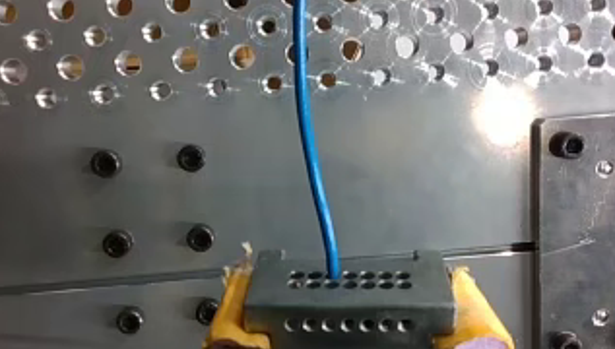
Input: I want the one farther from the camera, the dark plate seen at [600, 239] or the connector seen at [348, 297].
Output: The dark plate.
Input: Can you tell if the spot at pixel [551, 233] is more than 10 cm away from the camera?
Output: Yes.
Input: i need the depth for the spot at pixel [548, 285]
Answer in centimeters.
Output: Roughly 22.4 cm.
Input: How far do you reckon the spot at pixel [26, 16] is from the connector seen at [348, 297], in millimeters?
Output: Roughly 165 mm.
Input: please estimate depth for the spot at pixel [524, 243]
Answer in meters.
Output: Roughly 0.227 m.
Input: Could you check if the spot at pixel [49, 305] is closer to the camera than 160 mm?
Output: No.
